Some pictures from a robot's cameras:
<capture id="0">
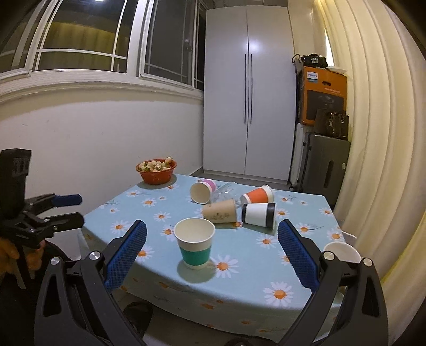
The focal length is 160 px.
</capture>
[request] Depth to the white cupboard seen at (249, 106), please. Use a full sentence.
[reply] The distance between the lens and the white cupboard seen at (249, 106) is 61.5 in.
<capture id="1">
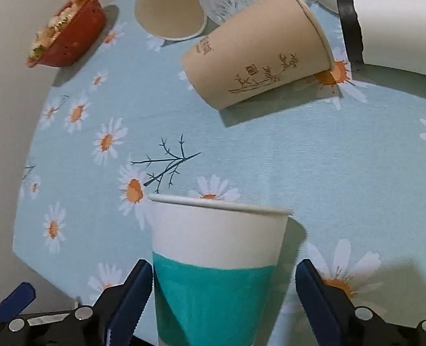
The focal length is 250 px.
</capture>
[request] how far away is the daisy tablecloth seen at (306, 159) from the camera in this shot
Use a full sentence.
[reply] The estimated depth of the daisy tablecloth seen at (306, 159) from the camera is 6.0 in.
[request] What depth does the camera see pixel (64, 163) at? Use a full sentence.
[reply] The distance between the camera and pixel (64, 163) comes out to 11.1 in.
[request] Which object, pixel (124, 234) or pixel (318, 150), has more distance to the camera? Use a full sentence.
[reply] Depth comparison of pixel (124, 234) and pixel (318, 150): the farther is pixel (124, 234).
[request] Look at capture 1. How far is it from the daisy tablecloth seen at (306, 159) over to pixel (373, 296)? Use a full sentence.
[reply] Measured in 3D, the distance from the daisy tablecloth seen at (306, 159) to pixel (373, 296) is 3.8 in.
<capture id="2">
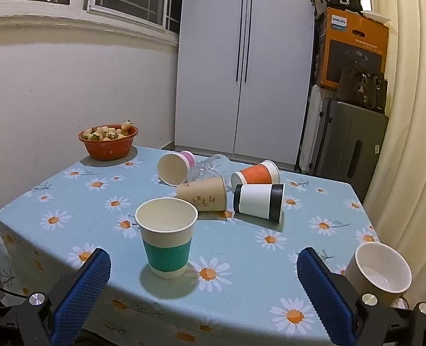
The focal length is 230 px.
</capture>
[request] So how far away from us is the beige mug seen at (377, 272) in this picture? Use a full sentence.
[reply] Seen from the camera, the beige mug seen at (377, 272) lies at a depth of 10.6 in.
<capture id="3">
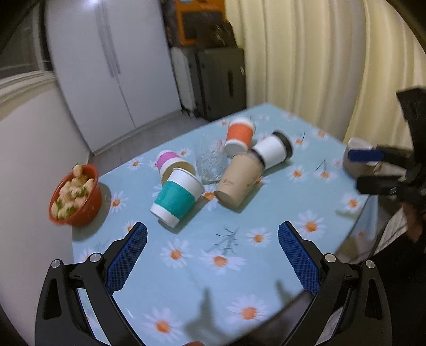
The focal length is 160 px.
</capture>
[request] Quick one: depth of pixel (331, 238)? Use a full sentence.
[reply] From the viewpoint of this photo, pixel (331, 238) is 9.1 in away.
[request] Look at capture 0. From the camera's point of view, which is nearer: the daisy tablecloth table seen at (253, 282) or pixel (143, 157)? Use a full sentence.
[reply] Between the daisy tablecloth table seen at (253, 282) and pixel (143, 157), the one closer to the camera is the daisy tablecloth table seen at (253, 282).
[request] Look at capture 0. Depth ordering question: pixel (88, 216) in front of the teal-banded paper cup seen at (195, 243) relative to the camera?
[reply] No
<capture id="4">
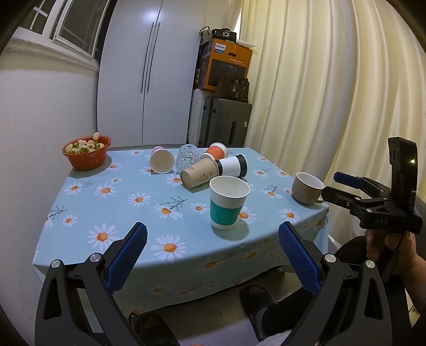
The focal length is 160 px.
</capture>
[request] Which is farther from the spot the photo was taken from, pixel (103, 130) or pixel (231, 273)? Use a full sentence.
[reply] Of the two, pixel (103, 130) and pixel (231, 273), the farther is pixel (103, 130).
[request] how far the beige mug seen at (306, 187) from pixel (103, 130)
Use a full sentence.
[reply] From the beige mug seen at (306, 187) to pixel (103, 130) it is 69.8 in.
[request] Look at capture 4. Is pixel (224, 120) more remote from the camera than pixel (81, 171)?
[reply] Yes
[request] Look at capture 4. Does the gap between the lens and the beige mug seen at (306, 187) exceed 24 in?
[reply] No
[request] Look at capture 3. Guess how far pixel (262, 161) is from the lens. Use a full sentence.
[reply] From the look of it, pixel (262, 161) is 12.8 in from the camera.
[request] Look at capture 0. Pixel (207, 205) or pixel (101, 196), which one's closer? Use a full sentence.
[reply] Of the two, pixel (101, 196) and pixel (207, 205), the one nearest the camera is pixel (207, 205).
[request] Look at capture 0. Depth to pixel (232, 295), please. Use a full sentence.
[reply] The distance between the camera and pixel (232, 295) comes out to 9.3 in.
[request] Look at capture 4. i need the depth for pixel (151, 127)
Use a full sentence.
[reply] In camera coordinates, pixel (151, 127) has a depth of 62.9 in.
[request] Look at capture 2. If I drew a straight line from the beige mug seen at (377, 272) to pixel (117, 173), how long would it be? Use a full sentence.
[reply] The 3D distance between the beige mug seen at (377, 272) and pixel (117, 173) comes to 23.6 in.
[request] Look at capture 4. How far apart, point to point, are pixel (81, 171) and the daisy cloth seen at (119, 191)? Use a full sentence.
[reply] Going straight from pixel (81, 171) to the daisy cloth seen at (119, 191) covers 7.9 in.
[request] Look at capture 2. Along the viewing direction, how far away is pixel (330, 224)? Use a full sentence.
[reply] The z-distance from the camera to pixel (330, 224) is 16.9 in.
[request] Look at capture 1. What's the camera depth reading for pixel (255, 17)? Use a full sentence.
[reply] From the lens, pixel (255, 17) is about 5.0 in away.
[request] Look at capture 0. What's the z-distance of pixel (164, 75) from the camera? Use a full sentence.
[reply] The distance between the lens and pixel (164, 75) is 43.7 in.
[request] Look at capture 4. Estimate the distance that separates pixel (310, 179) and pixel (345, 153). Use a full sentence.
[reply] The distance from pixel (310, 179) to pixel (345, 153) is 21.6 in.
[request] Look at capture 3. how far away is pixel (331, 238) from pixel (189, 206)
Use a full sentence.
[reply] The real-world distance between pixel (189, 206) and pixel (331, 238) is approximately 10.7 in.
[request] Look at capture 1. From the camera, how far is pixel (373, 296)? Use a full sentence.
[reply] From the lens, pixel (373, 296) is about 4.3 in away.
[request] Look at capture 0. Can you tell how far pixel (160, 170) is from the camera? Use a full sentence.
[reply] From the look of it, pixel (160, 170) is 24.9 in from the camera.
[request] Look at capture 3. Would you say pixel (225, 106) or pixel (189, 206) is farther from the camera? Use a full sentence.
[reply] Of the two, pixel (225, 106) and pixel (189, 206), the farther is pixel (225, 106).
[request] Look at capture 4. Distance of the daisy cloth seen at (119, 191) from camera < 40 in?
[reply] Yes
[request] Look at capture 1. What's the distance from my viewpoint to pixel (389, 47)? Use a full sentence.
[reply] The camera sees pixel (389, 47) at a depth of 4.4 in.
